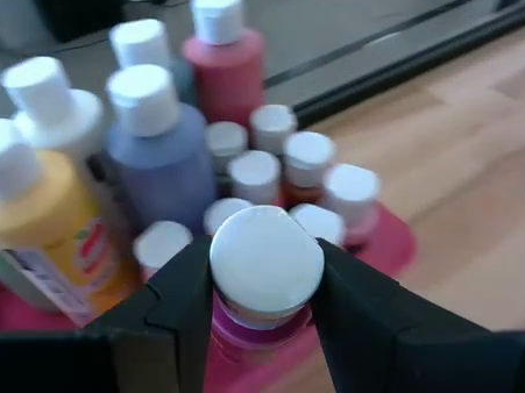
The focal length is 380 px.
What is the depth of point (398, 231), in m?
0.217
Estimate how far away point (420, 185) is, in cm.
31.8
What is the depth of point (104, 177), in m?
0.217
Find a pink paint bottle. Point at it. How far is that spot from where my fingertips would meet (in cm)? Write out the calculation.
Where the fingertips would meet: pixel (260, 253), depth: about 11.0 cm
Pink paint bottle: pixel (263, 279), depth: about 8.5 cm
Forward = object depth - fingertip depth = 8.5 - 11.0 = -2.5 cm
Right of the fingertips: about -0.2 cm
Down from the fingertips: about 0.2 cm
Distance = sqrt(forward^2 + right^2 + down^2) = sqrt((-2.5)^2 + (-0.2)^2 + 0.2^2) = 2.5 cm
